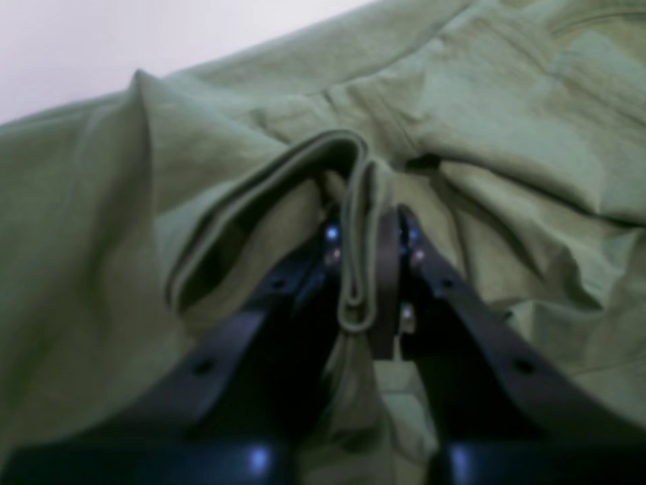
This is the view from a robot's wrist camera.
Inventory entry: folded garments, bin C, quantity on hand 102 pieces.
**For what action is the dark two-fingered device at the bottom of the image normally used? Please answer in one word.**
Gripping

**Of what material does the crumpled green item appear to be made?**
Soft woven or knitted fabric

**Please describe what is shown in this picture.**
The picture shows a close view of crumpled grey-green fabric on a pale surface, with a dark gripper reaching in from the bottom edge and a fold of the cloth raised at its tips.

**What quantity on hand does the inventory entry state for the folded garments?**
The inventory entry states a quantity of 102 pieces.

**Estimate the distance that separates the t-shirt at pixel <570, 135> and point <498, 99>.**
About 43 millimeters.

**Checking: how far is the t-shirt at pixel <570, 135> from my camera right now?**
Looks like 180 millimeters.

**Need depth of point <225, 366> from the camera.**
That's 64 millimeters.

